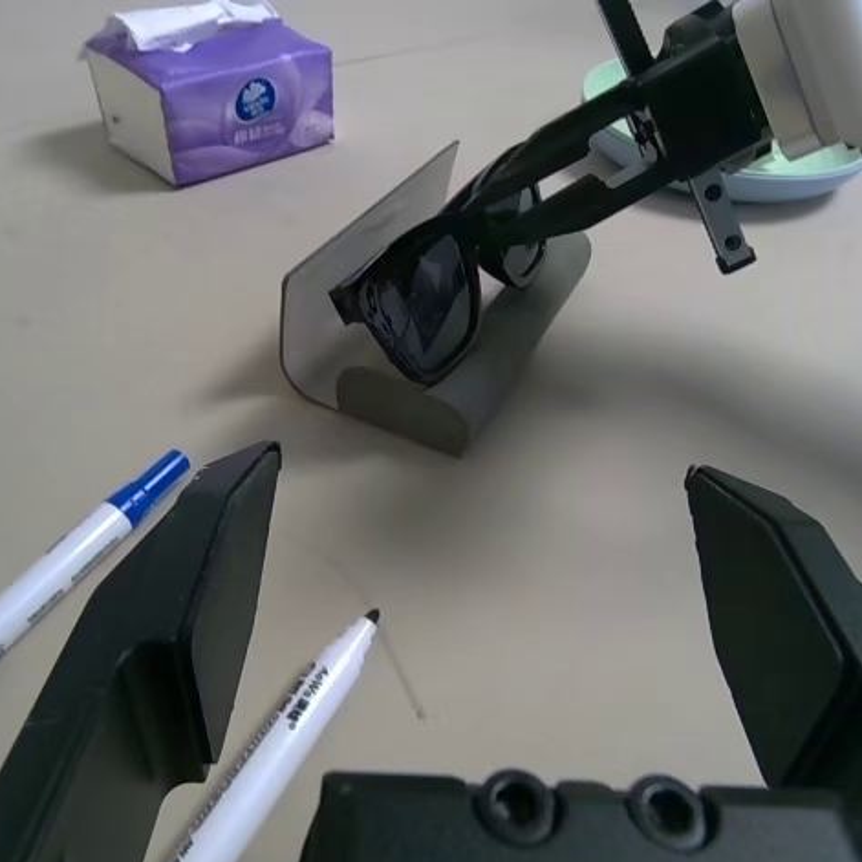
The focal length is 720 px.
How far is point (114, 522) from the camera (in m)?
0.245
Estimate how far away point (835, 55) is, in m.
0.193
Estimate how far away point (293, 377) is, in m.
0.308
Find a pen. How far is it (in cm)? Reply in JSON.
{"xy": [242, 800], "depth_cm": 18.4}
